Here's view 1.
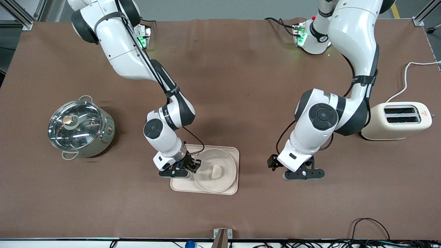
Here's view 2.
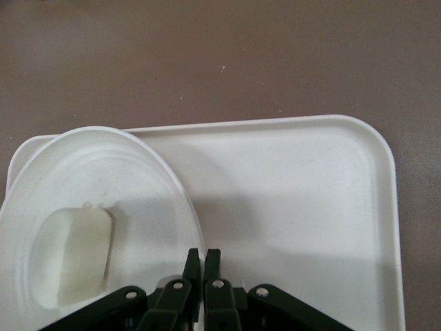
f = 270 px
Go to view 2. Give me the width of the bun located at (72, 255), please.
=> 5.1 centimeters
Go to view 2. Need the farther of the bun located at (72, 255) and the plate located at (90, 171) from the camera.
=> The plate
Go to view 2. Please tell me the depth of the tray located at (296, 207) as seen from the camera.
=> 17.4 centimeters
